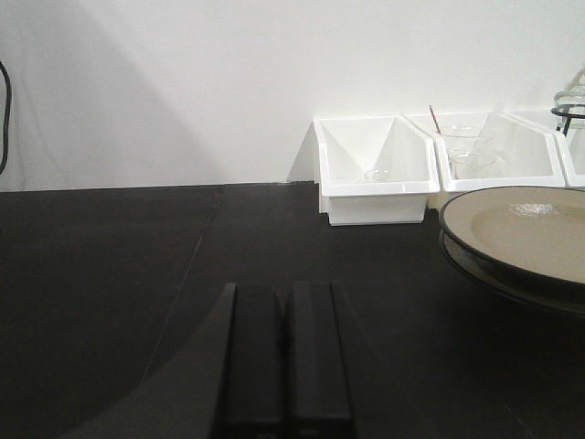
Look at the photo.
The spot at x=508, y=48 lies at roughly 75.0 cm from the camera.
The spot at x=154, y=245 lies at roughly 60.8 cm from the camera.
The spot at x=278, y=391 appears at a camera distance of 7.9 cm.
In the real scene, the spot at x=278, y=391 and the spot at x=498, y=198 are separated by 51.0 cm, point to point.
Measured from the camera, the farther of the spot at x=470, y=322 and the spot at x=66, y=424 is the spot at x=470, y=322.
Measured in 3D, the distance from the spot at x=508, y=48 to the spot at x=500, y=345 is 55.1 cm.
